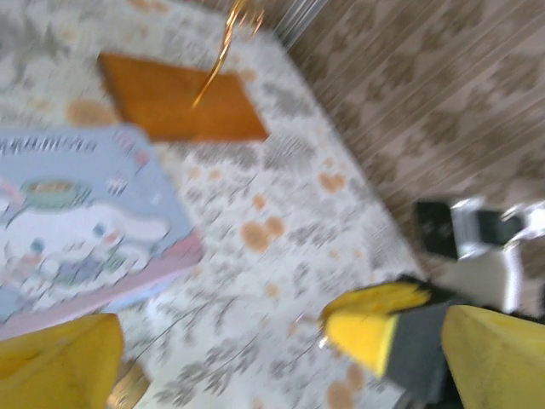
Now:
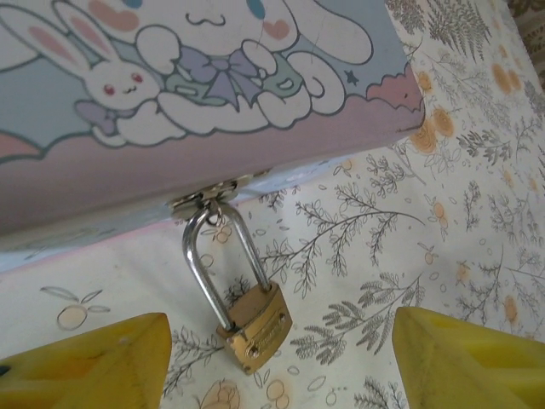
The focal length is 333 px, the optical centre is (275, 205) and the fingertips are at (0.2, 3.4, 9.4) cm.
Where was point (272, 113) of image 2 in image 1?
[106, 279]
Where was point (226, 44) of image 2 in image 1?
[83, 254]
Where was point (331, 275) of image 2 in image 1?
[184, 347]
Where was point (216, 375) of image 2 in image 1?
out of view
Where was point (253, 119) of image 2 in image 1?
[96, 285]
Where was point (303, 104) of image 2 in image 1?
[123, 270]
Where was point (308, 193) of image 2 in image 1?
[166, 297]
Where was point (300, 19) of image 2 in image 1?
[126, 226]
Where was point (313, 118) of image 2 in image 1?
[129, 275]
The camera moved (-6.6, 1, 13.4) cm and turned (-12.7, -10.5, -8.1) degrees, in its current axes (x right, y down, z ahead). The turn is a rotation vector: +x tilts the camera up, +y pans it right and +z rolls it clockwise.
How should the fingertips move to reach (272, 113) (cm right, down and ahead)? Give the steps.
In image 1: (106, 279)
Lens distortion: small
Corrected for the turn = (106, 279) rotated by (12.7, 10.5, 8.1) degrees = (176, 183)
Shift in x = 176 - 272 = -96 px
Pixels from centre = 176 - 275 = -99 px
Depth = (focal length · move right - pixels from centre · move ahead) / shift = (333 · (-6.6) - (-99) · 13.4) / (-96) = (-2197.8 - (-1326.6)) / (-96) = -871.2 / (-96) = 9.1 cm
Right of the camera = (x - centre x) · depth / focal length = (272 - 275) · 9.1 / 333 = -0.1 cm
Down from the camera = (y - centre y) · depth / focal length = (113 - 205) · 9.1 / 333 = -2.5 cm
Offset = (right, down, depth) - fingertips = (-0.1, -2.5, 9.1) - (0.2, 3.4, 9.4) = (-0.3, -5.9, -0.3) cm
Would the fingertips close on that exact spot? no
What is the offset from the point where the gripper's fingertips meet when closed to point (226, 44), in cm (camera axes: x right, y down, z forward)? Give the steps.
In image 1: (83, 254)
Lens distortion: small
Corrected for the turn = (83, 254) rotated by (12.7, 10.5, 8.1) degrees = (158, 158)
Shift in y = 158 - 44 = 114 px
Pixels from centre = 158 - 205 = -47 px
Depth = (focal length · move down - pixels from centre · move ahead) / shift = (333 · 1 - (-47) · 13.4) / 114 = (333 - (-629.8)) / 114 = 962.8 / 114 = 8.4 cm
Right of the camera = (x - centre x) · depth / focal length = (226 - 275) · 8.4 / 333 = -1.2 cm
Down from the camera = (y - centre y) · depth / focal length = (44 - 205) · 8.4 / 333 = -4.1 cm
Offset = (right, down, depth) - fingertips = (-1.2, -4.1, 8.4) - (0.2, 3.4, 9.4) = (-1.4, -7.5, -1.0) cm
Would the fingertips close on that exact spot? no
